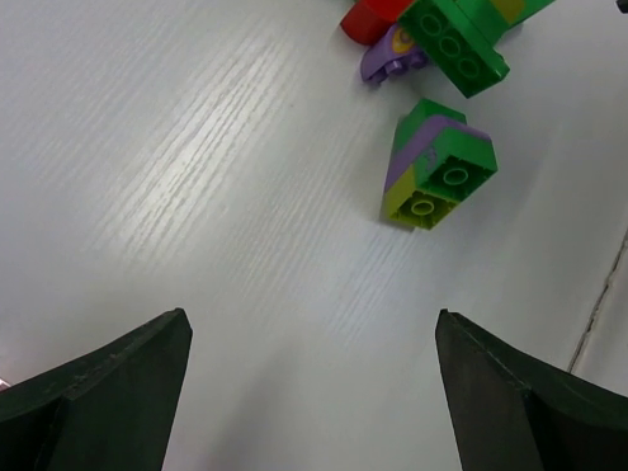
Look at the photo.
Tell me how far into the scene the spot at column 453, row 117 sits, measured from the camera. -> 0.294 metres
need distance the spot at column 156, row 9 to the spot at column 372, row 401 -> 0.251 metres
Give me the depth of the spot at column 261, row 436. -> 0.270 metres
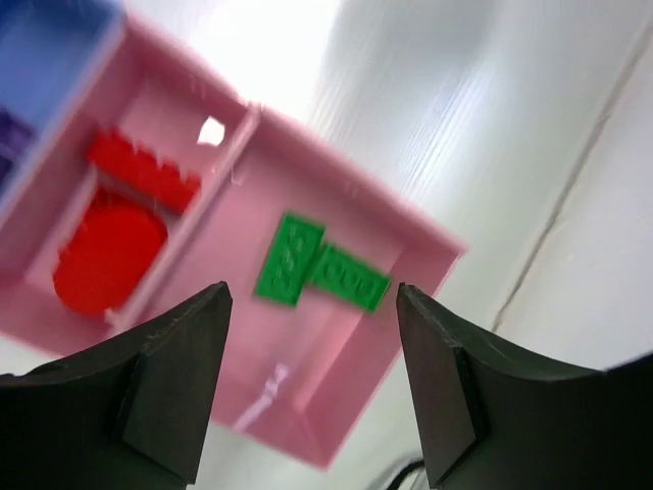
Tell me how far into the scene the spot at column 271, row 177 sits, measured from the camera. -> 0.280 metres
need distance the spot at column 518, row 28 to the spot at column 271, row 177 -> 0.231 metres
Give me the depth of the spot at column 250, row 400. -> 0.278 metres
